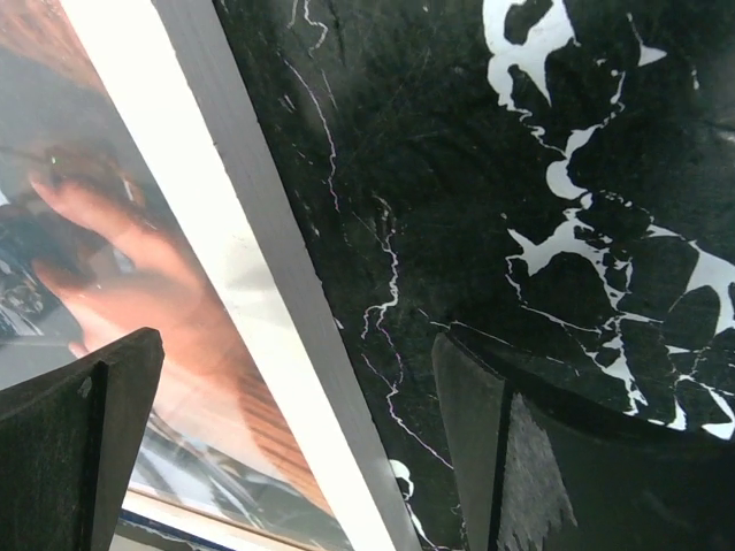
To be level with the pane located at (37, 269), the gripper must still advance 3in.
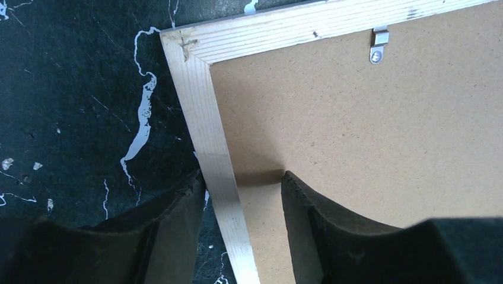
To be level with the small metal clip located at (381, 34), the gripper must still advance 2in.
